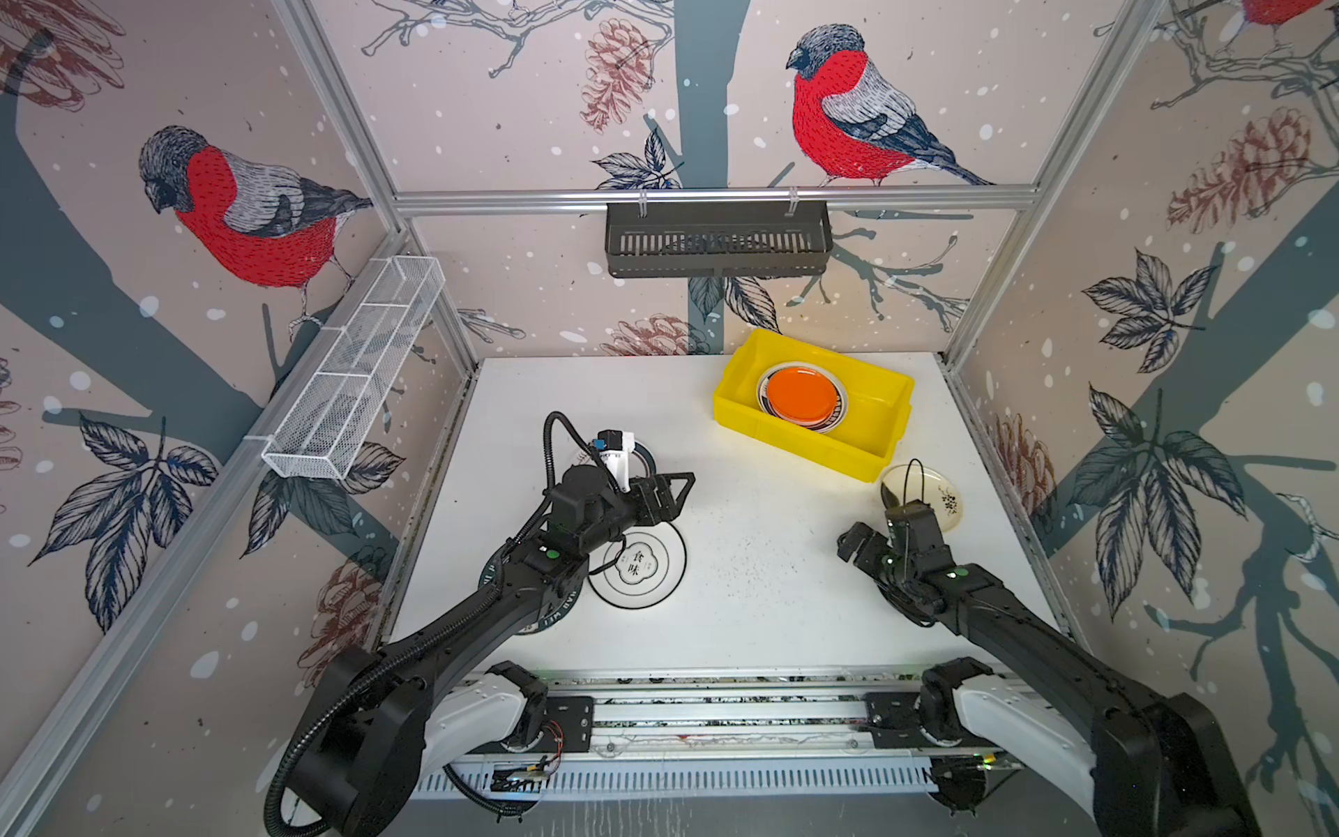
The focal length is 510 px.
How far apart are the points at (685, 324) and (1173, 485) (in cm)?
91.1
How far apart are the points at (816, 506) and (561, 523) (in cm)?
54.9
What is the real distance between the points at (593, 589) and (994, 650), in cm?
58.7
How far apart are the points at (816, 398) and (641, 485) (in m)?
0.549
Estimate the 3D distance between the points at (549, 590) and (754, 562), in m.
0.439
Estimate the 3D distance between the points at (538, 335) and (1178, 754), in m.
1.221
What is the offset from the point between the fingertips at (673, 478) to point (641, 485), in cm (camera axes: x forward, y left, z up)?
-10.1, 4.3, 0.6
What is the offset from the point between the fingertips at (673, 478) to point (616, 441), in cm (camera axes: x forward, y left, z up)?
-6.9, 8.2, 6.5
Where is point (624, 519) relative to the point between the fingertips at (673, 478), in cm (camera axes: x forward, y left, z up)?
-10.4, 6.6, -4.1
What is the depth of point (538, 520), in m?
0.642
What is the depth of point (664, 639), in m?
0.828
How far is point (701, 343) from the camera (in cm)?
126.9
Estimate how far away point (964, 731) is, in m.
0.628
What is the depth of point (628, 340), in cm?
126.1
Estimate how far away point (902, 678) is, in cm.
80.9
